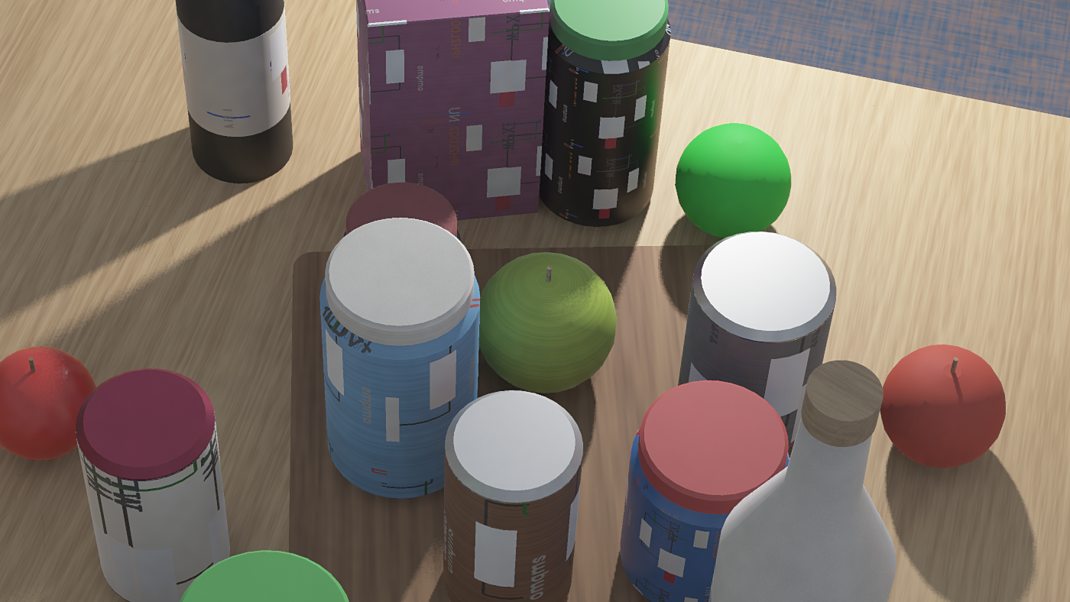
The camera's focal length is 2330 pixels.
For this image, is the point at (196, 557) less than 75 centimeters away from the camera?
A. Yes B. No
B.
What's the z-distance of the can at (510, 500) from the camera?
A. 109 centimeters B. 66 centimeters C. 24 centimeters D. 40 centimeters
A.
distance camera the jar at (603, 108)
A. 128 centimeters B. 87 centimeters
A.
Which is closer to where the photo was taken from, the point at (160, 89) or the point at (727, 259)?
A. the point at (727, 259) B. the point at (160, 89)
A.
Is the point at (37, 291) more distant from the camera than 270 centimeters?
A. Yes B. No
B.
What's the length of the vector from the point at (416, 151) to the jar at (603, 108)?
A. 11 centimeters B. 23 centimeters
A.
